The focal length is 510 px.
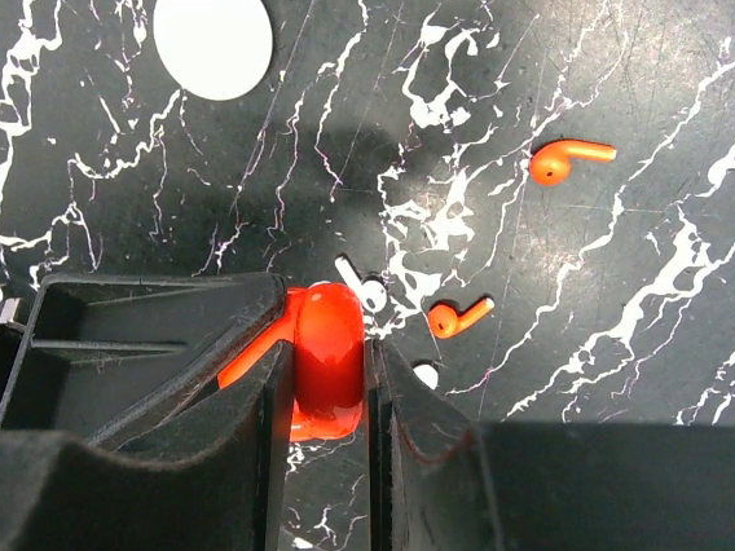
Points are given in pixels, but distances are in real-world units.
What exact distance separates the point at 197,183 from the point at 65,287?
0.352 ft

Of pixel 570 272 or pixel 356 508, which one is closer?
pixel 570 272

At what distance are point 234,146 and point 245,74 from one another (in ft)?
0.128

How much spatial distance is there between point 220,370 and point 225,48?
135mm

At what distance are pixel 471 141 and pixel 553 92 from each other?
0.120 feet

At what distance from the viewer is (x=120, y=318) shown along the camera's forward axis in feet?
0.541

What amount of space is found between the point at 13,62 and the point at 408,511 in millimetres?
293

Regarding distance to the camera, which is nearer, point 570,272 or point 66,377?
point 66,377

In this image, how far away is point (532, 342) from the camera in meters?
0.257

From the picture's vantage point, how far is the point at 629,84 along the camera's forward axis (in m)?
0.198

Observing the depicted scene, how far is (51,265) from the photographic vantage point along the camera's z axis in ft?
1.002

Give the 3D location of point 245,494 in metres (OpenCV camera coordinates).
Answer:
(-0.018, 0.032, 0.074)

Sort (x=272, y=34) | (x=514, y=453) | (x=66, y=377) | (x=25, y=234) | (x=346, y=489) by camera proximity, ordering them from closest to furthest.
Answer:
1. (x=514, y=453)
2. (x=66, y=377)
3. (x=272, y=34)
4. (x=25, y=234)
5. (x=346, y=489)

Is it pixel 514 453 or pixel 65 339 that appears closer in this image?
pixel 514 453

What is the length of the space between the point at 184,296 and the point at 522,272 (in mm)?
154

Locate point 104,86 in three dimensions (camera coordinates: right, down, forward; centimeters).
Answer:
(-12.7, -9.2, 24.5)

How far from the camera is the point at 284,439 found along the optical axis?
119 millimetres

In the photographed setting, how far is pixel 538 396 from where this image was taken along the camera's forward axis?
272mm

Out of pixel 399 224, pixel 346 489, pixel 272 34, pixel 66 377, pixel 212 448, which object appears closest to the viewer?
pixel 212 448

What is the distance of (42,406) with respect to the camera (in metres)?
0.152

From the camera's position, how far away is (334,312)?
14.2 centimetres

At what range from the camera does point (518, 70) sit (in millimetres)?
204

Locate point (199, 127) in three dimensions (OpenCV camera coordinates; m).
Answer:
(-0.080, -0.071, 0.244)
